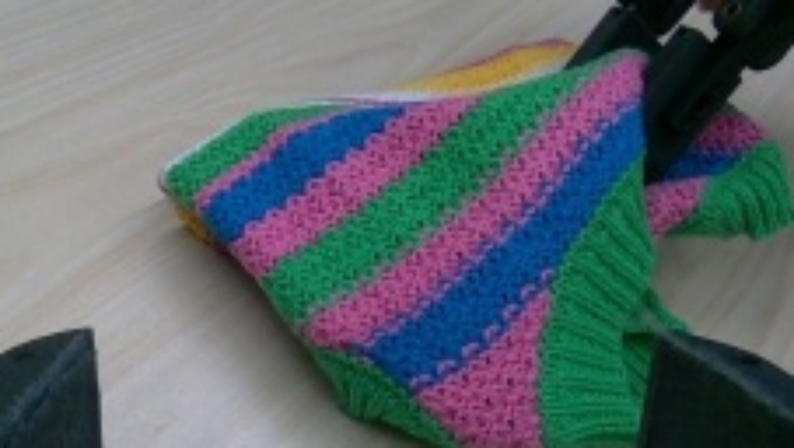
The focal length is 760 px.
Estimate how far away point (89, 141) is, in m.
0.245
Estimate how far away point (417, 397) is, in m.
0.168
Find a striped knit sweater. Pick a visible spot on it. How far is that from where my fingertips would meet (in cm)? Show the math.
Where the fingertips would meet: at (373, 372), depth ~ 11.2 cm
Striped knit sweater: at (435, 211), depth ~ 18.2 cm
Forward = object depth - fingertip depth = 18.2 - 11.2 = 7.0 cm
Right of the fingertips ~ 2.2 cm
Down from the fingertips ~ -3.4 cm
Total distance = sqrt(forward**2 + right**2 + down**2) = sqrt(7.0**2 + 2.2**2 + (-3.4)**2) = 8.1 cm
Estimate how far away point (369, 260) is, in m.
0.181
